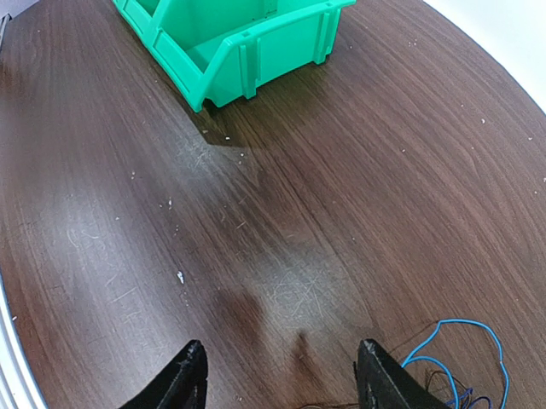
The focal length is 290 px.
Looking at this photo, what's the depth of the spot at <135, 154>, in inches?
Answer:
9.5
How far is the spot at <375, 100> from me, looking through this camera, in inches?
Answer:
10.7
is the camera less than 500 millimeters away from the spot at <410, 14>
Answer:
yes
